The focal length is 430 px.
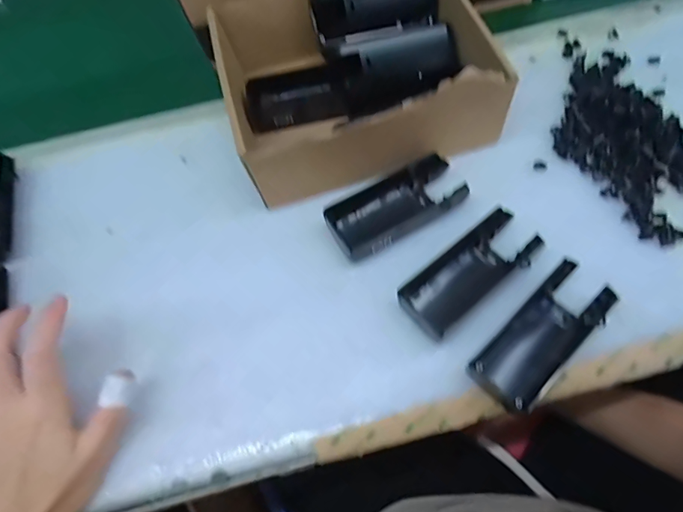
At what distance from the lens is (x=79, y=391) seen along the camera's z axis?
11.65 inches

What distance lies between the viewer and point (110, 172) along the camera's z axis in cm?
40.2

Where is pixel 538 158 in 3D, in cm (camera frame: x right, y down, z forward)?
(16.6, -8.2, 34.5)

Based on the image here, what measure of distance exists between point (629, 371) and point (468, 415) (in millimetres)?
111

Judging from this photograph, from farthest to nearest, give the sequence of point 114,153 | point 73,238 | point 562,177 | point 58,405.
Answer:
point 114,153 > point 73,238 > point 562,177 > point 58,405

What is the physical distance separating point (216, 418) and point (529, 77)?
38.9 cm

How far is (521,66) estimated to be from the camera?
396 millimetres

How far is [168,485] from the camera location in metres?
0.28

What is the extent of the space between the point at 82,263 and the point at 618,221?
42.3cm

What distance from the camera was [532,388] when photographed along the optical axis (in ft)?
0.90

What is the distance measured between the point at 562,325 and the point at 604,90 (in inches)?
8.92

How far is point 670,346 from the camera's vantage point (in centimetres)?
26.9

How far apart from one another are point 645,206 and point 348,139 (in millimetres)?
232

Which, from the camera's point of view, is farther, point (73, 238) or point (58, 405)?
point (73, 238)

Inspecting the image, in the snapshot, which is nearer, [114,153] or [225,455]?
[225,455]

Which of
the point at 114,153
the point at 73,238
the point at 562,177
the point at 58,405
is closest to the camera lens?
the point at 58,405

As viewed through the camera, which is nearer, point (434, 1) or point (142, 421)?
point (142, 421)

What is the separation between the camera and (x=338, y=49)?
1.236ft

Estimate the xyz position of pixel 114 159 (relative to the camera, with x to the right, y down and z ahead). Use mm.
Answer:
(-205, -88, 409)

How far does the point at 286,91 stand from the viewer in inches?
16.17

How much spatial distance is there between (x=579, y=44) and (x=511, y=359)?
31.9 centimetres

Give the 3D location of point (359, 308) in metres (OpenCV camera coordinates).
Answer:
(0.015, 0.038, 0.310)

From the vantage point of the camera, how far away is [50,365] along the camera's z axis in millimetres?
279
